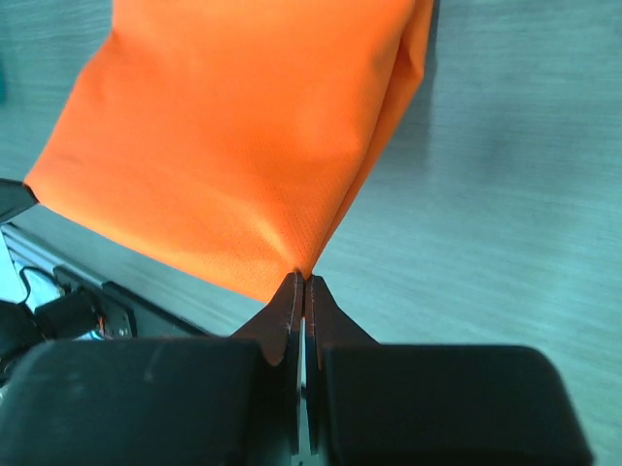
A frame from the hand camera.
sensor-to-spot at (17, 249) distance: 0.68 meters
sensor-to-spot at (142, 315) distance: 0.45 meters
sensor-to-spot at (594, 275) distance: 0.18 meters
